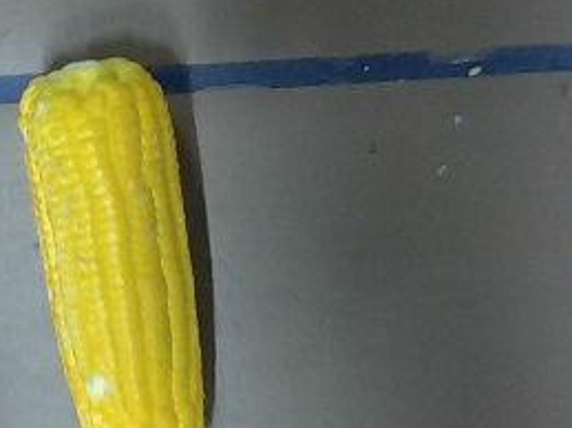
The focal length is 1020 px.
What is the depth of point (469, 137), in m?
0.368
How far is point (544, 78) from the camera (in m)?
0.363
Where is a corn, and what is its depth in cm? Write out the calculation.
Position in the image: (115, 305)
Edge pixels: (54, 326), (198, 304)
Size in the image = √((198 − 54)² + (326 − 304)²) = 146 px
True size ≈ 4.9 cm
Distance = focal length × true size / size in the image = 1020 × 4.9 / 146 = 34.2 cm
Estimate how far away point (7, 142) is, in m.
0.369
